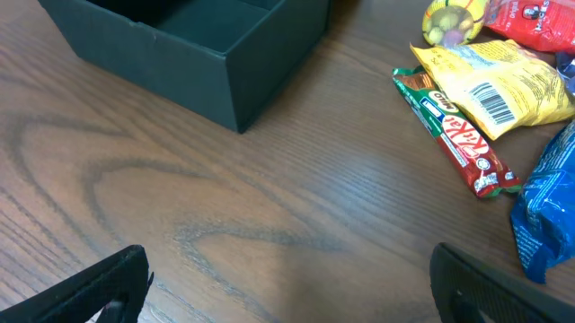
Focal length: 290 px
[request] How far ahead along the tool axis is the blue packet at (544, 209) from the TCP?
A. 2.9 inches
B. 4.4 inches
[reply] A
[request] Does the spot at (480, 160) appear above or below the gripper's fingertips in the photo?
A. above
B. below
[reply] A
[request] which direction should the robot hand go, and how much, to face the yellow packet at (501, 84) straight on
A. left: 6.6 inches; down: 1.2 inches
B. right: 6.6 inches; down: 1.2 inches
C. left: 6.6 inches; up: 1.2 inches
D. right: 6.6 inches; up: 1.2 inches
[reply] D
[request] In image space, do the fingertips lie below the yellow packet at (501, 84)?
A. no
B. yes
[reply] B
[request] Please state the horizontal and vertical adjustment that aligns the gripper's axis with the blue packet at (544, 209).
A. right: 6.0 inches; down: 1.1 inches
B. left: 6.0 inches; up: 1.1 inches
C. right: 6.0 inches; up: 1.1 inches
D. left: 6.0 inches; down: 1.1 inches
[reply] A
